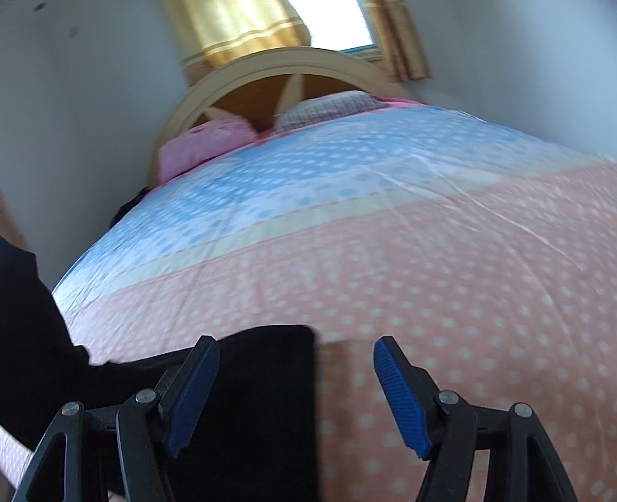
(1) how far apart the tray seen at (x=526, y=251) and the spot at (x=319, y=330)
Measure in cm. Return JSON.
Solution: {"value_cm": null}
(2) Find the distance between the spot at (x=122, y=133) and the spot at (x=283, y=485). Measure in cm. Return JSON.
Solution: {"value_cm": 225.8}
(3) Point to a pink dotted sheet, then give the depth in cm. Return JSON.
Solution: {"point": [473, 295], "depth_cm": 19.8}
(4) Of the spot at (x=413, y=478) and the spot at (x=276, y=29), which lies nearer to the camera? Return JSON.
Solution: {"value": "spot at (x=413, y=478)"}
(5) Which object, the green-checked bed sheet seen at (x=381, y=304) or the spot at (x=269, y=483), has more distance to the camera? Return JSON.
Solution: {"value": null}
